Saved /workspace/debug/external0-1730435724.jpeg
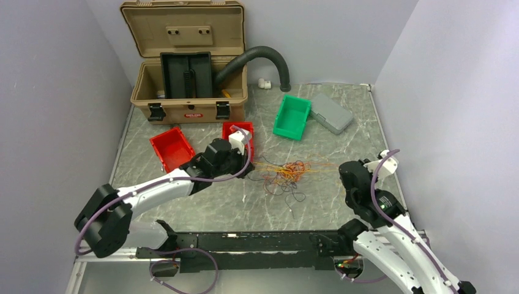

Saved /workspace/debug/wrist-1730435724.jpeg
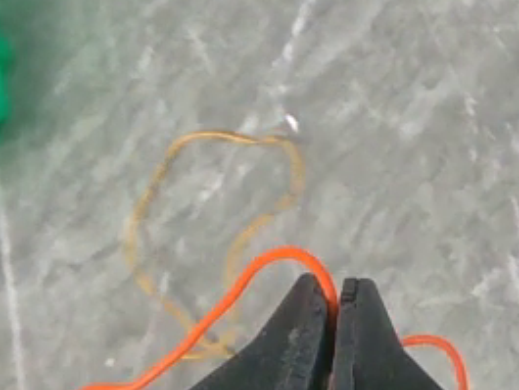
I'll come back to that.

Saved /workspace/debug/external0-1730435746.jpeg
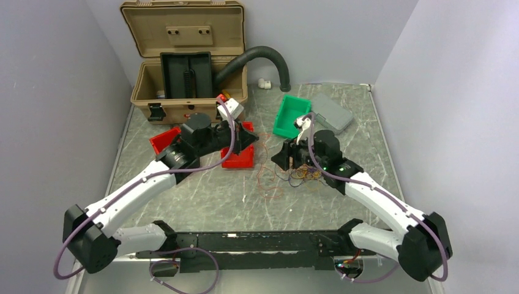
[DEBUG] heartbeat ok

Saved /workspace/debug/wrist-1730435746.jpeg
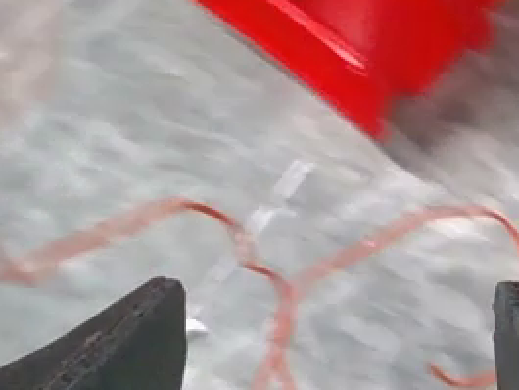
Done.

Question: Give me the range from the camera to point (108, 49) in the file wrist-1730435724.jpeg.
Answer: Somewhere near 16.3in.

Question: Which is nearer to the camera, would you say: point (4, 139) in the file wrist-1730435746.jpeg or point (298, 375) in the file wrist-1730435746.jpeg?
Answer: Going with point (298, 375) in the file wrist-1730435746.jpeg.

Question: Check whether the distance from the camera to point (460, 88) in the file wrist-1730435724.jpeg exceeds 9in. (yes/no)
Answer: yes

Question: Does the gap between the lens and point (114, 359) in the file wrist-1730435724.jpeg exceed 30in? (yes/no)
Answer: no

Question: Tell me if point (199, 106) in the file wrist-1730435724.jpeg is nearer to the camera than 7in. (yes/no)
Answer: no

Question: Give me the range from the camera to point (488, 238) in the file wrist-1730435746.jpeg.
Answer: It's 12.1in away.

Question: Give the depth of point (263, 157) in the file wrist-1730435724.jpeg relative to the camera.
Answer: Somewhere near 14.3in.

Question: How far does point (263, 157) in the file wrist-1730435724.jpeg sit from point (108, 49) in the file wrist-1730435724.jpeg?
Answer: I'd say 4.1in.

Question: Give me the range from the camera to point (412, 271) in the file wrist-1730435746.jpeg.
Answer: 12.5in from the camera.

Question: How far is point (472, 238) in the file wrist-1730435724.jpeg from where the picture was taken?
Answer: 12.3in from the camera.

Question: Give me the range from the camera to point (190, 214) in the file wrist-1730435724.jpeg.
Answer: It's about 14.7in away.

